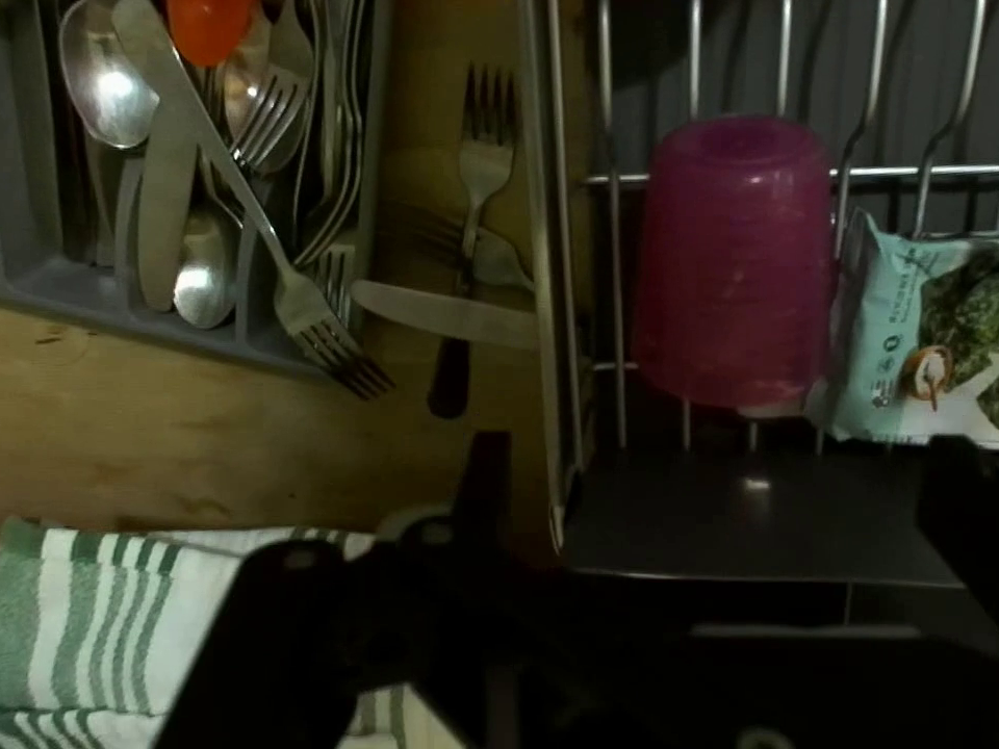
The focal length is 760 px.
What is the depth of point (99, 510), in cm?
50.2
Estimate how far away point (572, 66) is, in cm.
30.7
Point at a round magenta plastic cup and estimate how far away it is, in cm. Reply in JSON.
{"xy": [736, 266], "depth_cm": 24.2}
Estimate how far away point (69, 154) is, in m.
0.370
